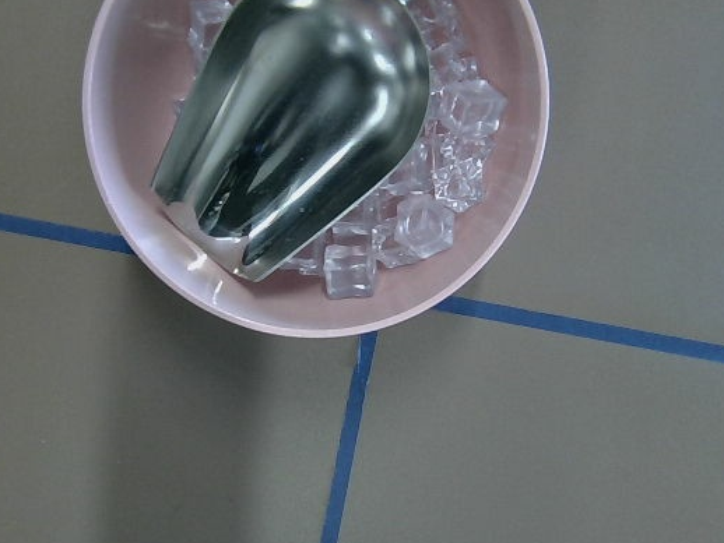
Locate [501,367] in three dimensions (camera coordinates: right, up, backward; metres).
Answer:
(0.082, -0.057, -0.383)

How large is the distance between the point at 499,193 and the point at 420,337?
109 millimetres

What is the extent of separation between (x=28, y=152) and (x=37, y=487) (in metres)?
0.201

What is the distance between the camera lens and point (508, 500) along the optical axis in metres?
0.387

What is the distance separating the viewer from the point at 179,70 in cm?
33.4

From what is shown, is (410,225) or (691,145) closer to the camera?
(410,225)

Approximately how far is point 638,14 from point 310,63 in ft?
0.695

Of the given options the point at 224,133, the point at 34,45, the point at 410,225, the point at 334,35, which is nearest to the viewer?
the point at 334,35

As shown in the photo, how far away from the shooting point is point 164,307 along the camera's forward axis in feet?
1.243

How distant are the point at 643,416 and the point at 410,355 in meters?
0.143

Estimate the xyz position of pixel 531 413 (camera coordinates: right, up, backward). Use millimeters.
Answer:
(101, -85, -385)

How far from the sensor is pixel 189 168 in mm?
302

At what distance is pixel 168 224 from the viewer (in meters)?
0.318

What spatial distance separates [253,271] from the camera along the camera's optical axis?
31.4 cm

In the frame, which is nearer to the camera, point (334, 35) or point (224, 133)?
point (334, 35)

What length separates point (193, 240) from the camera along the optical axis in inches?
12.60

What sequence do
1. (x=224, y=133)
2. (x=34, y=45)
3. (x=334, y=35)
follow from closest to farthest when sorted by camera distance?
(x=334, y=35)
(x=224, y=133)
(x=34, y=45)

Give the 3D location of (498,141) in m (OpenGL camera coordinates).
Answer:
(0.067, 0.064, -0.321)

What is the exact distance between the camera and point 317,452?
38.4 centimetres

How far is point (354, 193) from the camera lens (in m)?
0.291

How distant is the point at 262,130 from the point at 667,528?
1.087ft

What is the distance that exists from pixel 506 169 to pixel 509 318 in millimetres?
106
